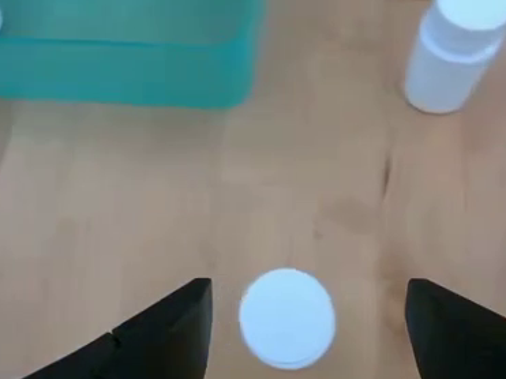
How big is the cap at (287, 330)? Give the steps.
Physical span ≈ 3.7 cm
Edges: (287, 269), (287, 368)
Span in pixels = 368 - 269 = 99 px
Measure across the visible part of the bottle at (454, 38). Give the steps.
Physical span ≈ 3.8 cm
Edges: (422, 22), (492, 58)
Span in pixels = √((492 - 422)² + (58 - 22)²) = 79 px
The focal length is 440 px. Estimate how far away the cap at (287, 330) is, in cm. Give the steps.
Distance from the camera = focal length · physical span / span in pixels = 440 · 3.7 / 99 = 16.4 cm
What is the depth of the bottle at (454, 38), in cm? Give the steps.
Distance from the camera = focal length · physical span / span in pixels = 440 · 3.8 / 79 = 21.2 cm
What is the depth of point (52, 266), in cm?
25.4
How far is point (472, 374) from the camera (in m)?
0.076
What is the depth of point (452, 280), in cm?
23.4
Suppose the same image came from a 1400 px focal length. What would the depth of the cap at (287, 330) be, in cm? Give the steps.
Distance from the camera = focal length · physical span / span in pixels = 1400 · 3.7 / 99 = 52.3 cm
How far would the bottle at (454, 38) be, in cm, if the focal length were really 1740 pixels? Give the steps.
Distance from the camera = focal length · physical span / span in pixels = 1740 · 3.8 / 79 = 83.7 cm
